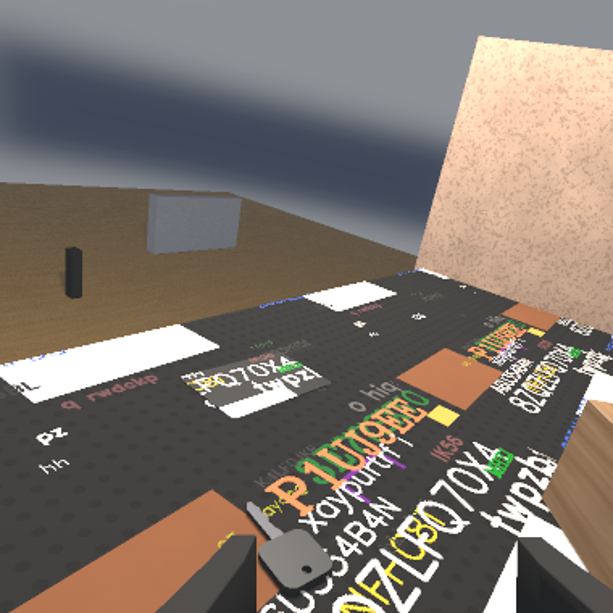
Tell me how far into the scene the card at pixel (254, 383) sits, measured from the camera. Give it in centimetres. -> about 31.7 cm
How far away does the key at pixel (289, 555) sit from the point where this was shot (centimetres)? -> about 18.7 cm
Give me the depth of the spot at pixel (286, 533). Give it in centimetres. -> about 19.8 cm
the depth at the spot at pixel (371, 517) (centimetres)? -> about 21.9 cm
Please compare the spot at pixel (366, 596) and the spot at pixel (89, 397) and say which is nearer to the camera. -> the spot at pixel (366, 596)
I want to know how far the spot at pixel (116, 460) is from the key at pixel (289, 555). Give it in centimetres. -> about 9.4 cm
Tell me how far it is between the card at pixel (254, 383) and the spot at pixel (286, 533). Give it in centimetres. -> about 12.9 cm
Along the viewing direction, how far away is the spot at pixel (116, 460) (centimetres)? -> about 22.8 cm
